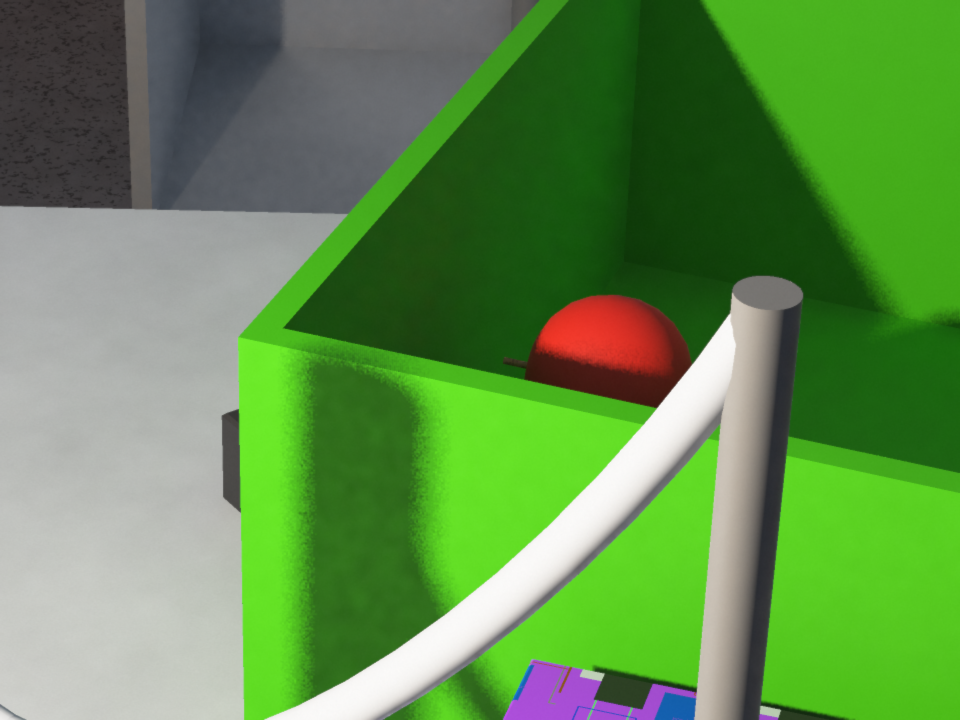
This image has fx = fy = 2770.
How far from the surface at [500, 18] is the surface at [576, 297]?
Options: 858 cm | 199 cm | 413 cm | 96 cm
96 cm
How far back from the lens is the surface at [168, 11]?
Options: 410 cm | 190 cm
190 cm
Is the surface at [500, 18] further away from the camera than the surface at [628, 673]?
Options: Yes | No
Yes
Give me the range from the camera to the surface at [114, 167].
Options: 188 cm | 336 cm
336 cm
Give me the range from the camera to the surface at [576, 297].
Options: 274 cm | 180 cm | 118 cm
118 cm
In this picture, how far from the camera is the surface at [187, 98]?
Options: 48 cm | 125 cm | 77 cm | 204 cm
204 cm
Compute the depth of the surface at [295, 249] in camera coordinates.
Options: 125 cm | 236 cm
125 cm
